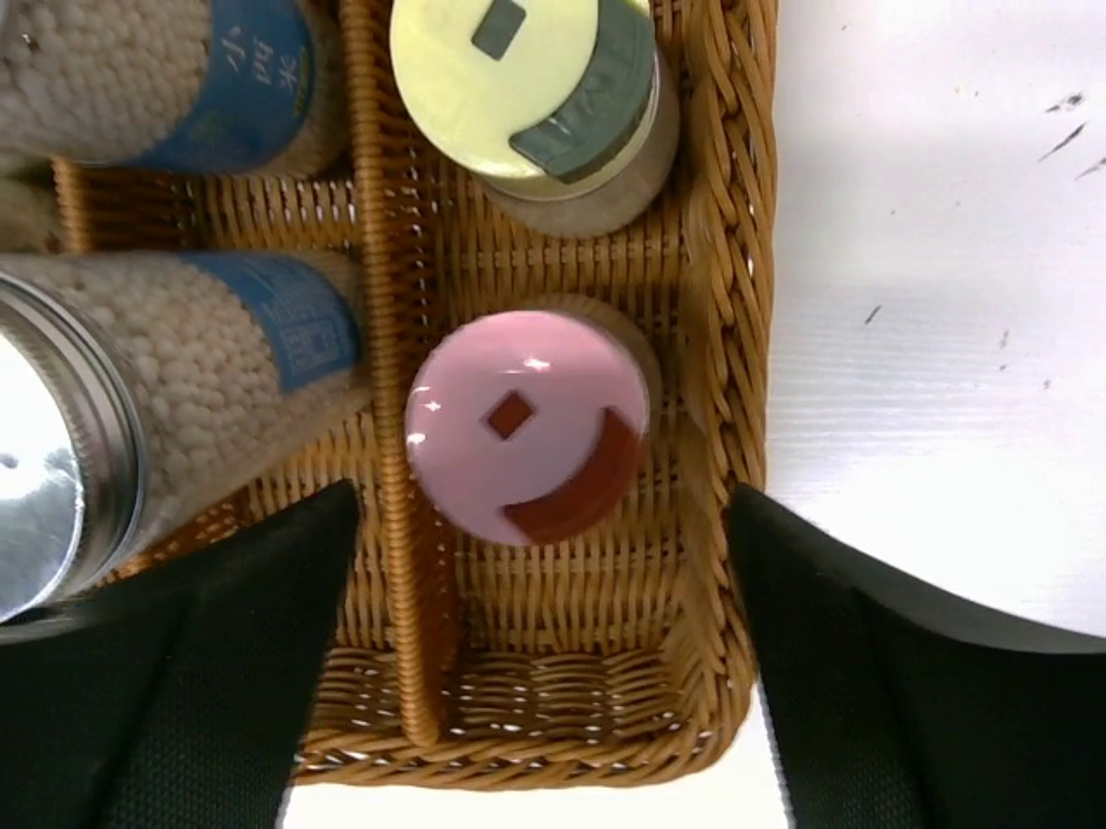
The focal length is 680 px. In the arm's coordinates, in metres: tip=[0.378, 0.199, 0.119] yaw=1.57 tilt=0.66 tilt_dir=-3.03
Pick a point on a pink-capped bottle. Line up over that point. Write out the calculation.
Pink-capped bottle: at (529, 425)
Where the gripper would land: (541, 496)
Gap right in the image ≈ -0.002 m
Gap up in the image ≈ 0.018 m
Image right, in the arm's axes = (cos(yaw), sin(yaw)) = (cos(1.57), sin(1.57)) = (0.001, 1.000)
Image up, in the arm's axes = (-sin(yaw), cos(yaw)) = (-1.000, 0.001)
Move = gap right * image right + gap up * image up = -0.002 * (0.001, 1.000) + 0.018 * (-1.000, 0.001) = (-0.018, -0.002) m
Goal = tip + move = (0.378, 0.199) + (-0.018, -0.002) = (0.360, 0.197) m
Length of the move = sqrt((-0.018)^2 + (-0.002)^2) = 0.018 m
Lined up already (within 0.02 m)? 0.018 < 0.02, so yes
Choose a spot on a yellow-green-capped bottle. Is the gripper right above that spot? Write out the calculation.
Yellow-green-capped bottle: at (522, 78)
Where the gripper would land: (541, 496)
Gap right in the image ≈ -0.001 m
Gap up in the image ≈ 0.083 m
Image right, in the arm's axes = (cos(yaw), sin(yaw)) = (cos(1.57), sin(1.57)) = (0.001, 1.000)
Image up, in the arm's axes = (-sin(yaw), cos(yaw)) = (-1.000, 0.001)
Move = gap right * image right + gap up * image up = -0.001 * (0.001, 1.000) + 0.083 * (-1.000, 0.001) = (-0.083, -0.001) m
Goal = tip + move = (0.378, 0.199) + (-0.083, -0.001) = (0.295, 0.198) m
Length of the move = sqrt((-0.083)^2 + (-0.001)^2) = 0.083 m
Lined up (within 0.02 m)? 0.083 >= 0.02, so no
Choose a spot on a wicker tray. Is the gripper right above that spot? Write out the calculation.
Wicker tray: at (726, 346)
Where the gripper would land: (541, 496)
Gap right in the image ≈ 0.044 m
Gap up in the image ≈ 0.028 m
Image right, in the arm's axes = (cos(yaw), sin(yaw)) = (cos(1.57), sin(1.57)) = (0.001, 1.000)
Image up, in the arm's axes = (-sin(yaw), cos(yaw)) = (-1.000, 0.001)
Move = gap right * image right + gap up * image up = 0.044 * (0.001, 1.000) + 0.028 * (-1.000, 0.001) = (-0.028, 0.044) m
Goal = tip + move = (0.378, 0.199) + (-0.028, 0.044) = (0.350, 0.243) m
Length of the move = sqrt((-0.028)^2 + 0.044^2) = 0.052 m
Lined up (within 0.02 m)? 0.052 >= 0.02, so no
